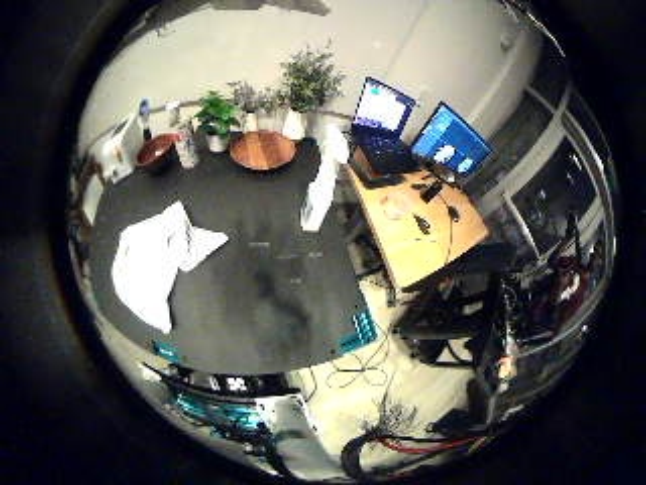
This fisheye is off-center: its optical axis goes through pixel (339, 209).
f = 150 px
depth to point (402, 273) ... 0.478 m
point (388, 310) distance from lens ... 1.119 m
point (388, 318) camera distance ... 1.072 m
